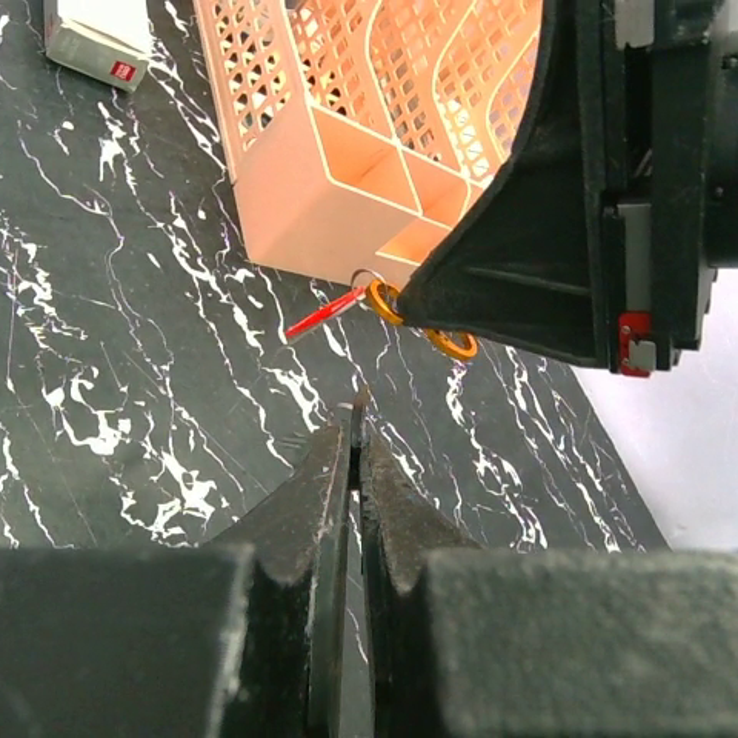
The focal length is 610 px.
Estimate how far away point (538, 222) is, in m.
0.157
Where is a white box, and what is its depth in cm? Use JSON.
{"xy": [97, 37], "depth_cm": 35.5}
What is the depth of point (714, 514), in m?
0.659
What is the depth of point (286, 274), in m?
0.425
